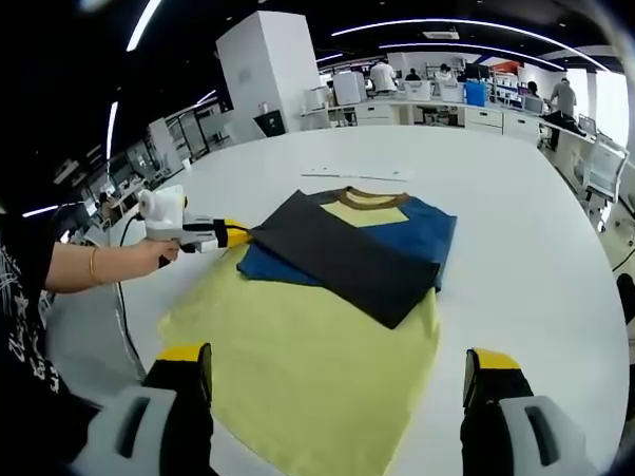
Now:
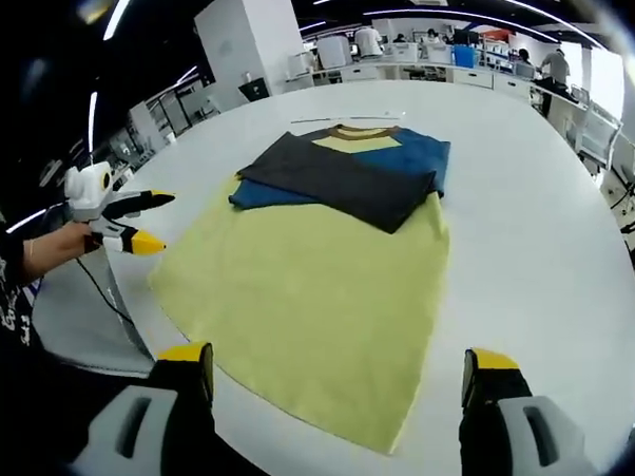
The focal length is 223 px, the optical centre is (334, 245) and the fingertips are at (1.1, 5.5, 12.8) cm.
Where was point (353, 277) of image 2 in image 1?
[349, 369]
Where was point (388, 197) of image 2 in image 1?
[389, 289]
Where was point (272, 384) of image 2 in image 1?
[270, 447]
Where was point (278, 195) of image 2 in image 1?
[284, 270]
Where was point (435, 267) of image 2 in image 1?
[421, 365]
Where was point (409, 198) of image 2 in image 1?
[409, 292]
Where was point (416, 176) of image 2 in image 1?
[419, 265]
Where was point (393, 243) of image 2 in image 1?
[388, 338]
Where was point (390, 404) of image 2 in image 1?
[365, 475]
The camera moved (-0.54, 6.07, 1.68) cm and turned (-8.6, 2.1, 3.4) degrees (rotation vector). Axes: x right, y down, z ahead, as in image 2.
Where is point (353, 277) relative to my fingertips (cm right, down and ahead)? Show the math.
Match in image 1: (349, 369)
Lens distortion: too large to triangulate
Depth by eye ≈ 18.4 cm
Right of the camera = (x - centre x) × depth / focal length = (353 - 334) × 18.4 / 223 = 1.6 cm
Down from the camera = (y - centre y) × depth / focal length = (277 - 245) × 18.4 / 223 = 2.6 cm
Offset = (right, down, depth) - fingertips = (1.6, 2.6, 18.4) - (1.1, 5.5, 12.8) = (0.5, -2.9, 5.6) cm
Is that point where the fingertips would close? no
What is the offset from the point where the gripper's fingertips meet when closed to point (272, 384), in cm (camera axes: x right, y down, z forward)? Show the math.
Match in image 1: (270, 447)
Lens distortion: too large to triangulate
Depth by eye ≈ 13.5 cm
Right of the camera ≈ -4.5 cm
Down from the camera ≈ 10.1 cm
Offset = (right, down, depth) - fingertips = (-4.5, 10.1, 13.5) - (1.1, 5.5, 12.8) = (-5.6, 4.6, 0.7) cm
Is that point where the fingertips would close? no
